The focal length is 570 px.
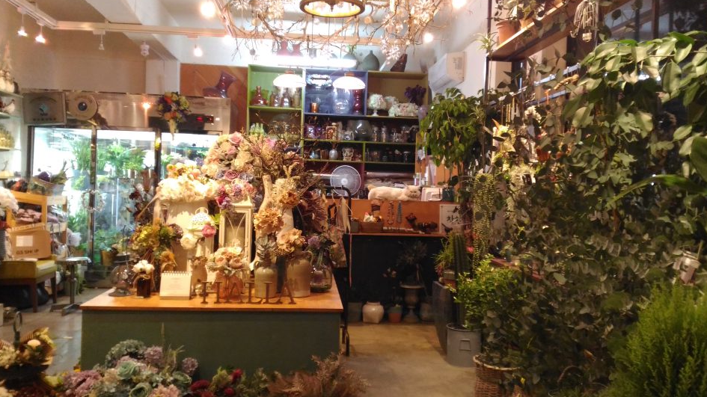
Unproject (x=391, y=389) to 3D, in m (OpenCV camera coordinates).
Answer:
(0.27, 1.34, 4.02)

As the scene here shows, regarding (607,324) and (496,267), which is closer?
(607,324)

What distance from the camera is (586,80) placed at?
2006 mm

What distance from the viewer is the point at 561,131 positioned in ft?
8.86

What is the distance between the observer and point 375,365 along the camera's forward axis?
4.56 meters

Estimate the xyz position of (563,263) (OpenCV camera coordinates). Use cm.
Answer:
(82, 26, 225)

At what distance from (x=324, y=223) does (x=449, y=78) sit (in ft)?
14.0

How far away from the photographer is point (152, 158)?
802cm

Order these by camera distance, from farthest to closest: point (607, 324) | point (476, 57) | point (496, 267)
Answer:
point (476, 57) > point (496, 267) > point (607, 324)

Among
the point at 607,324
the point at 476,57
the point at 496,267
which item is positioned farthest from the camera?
the point at 476,57

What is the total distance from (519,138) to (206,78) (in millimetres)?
6842

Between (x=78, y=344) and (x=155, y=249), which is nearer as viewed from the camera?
(x=155, y=249)

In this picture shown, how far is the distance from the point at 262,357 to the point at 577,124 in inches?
66.2

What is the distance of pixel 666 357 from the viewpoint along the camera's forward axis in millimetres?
1290

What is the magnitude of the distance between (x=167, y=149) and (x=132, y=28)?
5.91 feet

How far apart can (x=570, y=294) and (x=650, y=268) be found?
0.44 metres

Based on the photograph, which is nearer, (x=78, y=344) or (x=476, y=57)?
(x=78, y=344)

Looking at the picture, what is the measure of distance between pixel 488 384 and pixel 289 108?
553cm

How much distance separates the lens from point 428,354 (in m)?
4.88

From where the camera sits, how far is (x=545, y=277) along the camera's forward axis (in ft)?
7.99

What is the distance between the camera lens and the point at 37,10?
246 inches

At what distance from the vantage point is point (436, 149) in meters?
4.77

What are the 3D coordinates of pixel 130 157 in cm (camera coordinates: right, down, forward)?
(-314, -58, 810)
